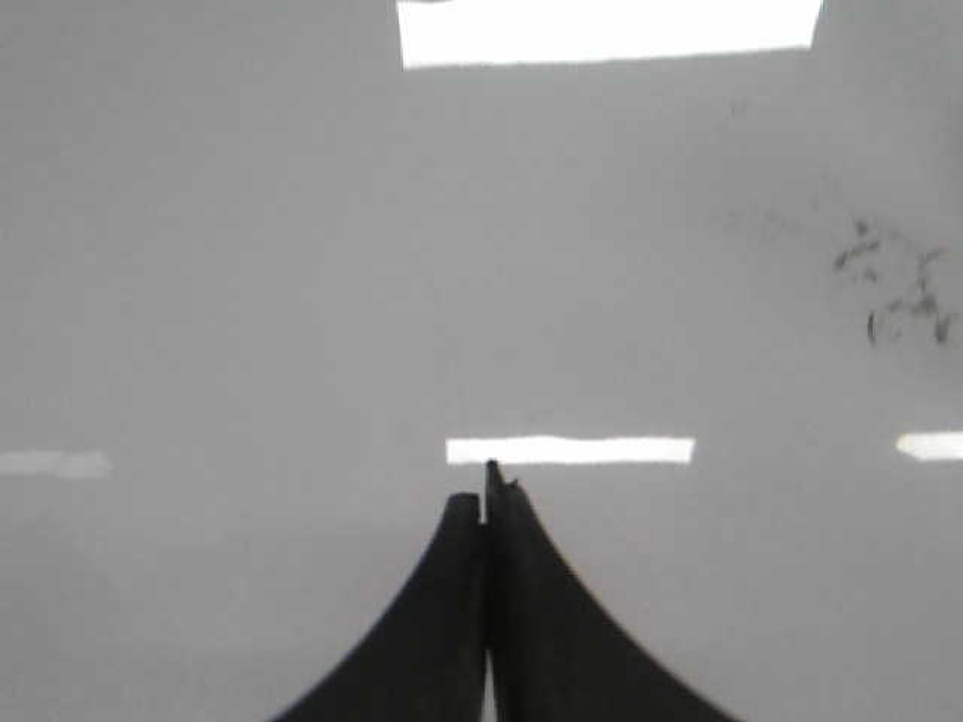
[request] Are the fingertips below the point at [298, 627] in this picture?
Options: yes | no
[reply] no
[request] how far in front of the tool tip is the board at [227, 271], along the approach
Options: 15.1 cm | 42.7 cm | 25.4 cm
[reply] 25.4 cm
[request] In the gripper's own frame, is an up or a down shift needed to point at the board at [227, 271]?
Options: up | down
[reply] down
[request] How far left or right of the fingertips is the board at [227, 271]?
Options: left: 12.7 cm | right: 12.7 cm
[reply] left: 12.7 cm
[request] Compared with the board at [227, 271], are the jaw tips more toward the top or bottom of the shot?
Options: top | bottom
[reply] bottom
